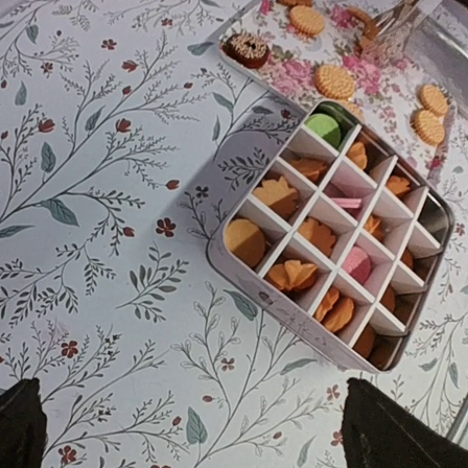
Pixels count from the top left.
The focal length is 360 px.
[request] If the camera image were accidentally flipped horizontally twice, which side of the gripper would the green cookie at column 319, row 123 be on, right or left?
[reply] Right.
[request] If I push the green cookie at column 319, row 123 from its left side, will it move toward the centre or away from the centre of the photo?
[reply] Away from the centre.
